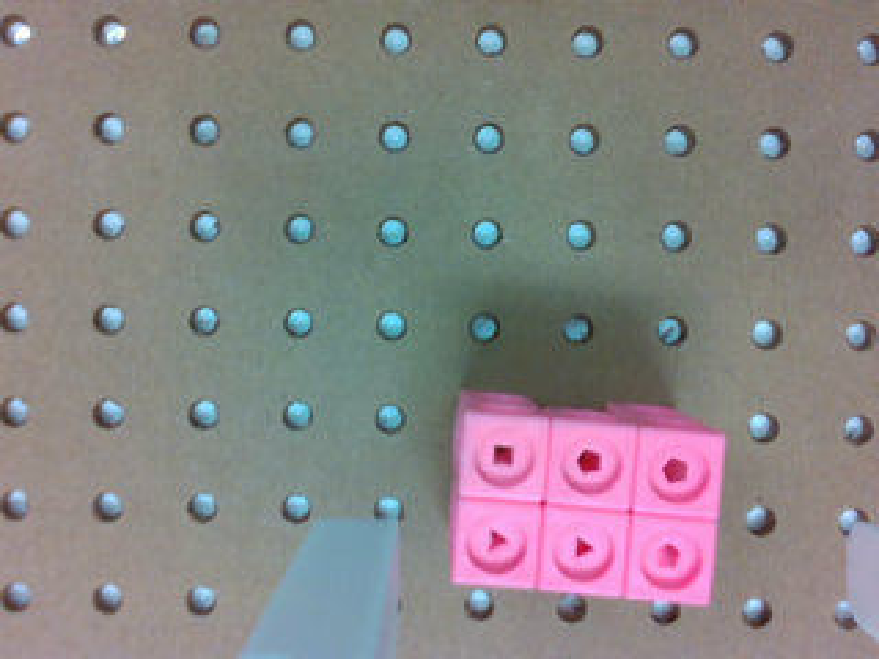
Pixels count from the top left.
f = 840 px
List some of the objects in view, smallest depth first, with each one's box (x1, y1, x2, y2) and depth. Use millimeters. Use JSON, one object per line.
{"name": "pink plastic block", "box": [538, 505, 629, 599], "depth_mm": 188}
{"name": "pink plastic block", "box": [450, 500, 541, 590], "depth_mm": 188}
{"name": "pink plastic block", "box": [632, 426, 725, 519], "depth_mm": 189}
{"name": "pink plastic block", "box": [624, 513, 717, 607], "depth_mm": 189}
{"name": "pink plastic block", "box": [453, 393, 549, 502], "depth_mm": 190}
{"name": "pink plastic block", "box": [547, 409, 637, 511], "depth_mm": 190}

